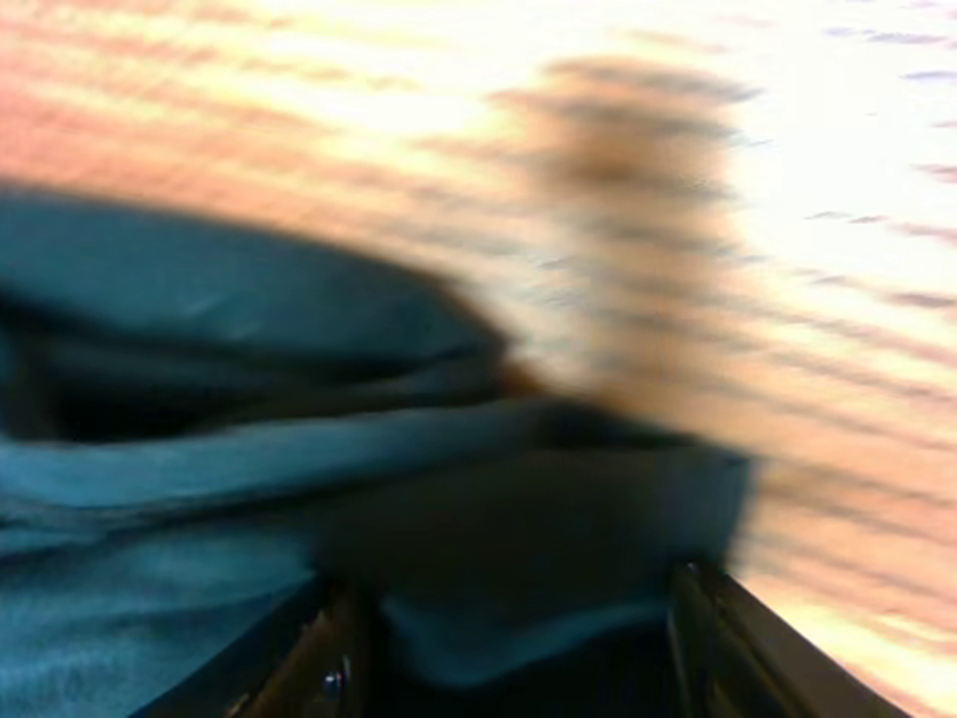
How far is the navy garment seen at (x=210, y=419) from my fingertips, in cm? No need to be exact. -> 7
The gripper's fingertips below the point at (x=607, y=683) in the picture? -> no
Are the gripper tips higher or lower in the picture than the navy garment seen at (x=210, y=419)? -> lower
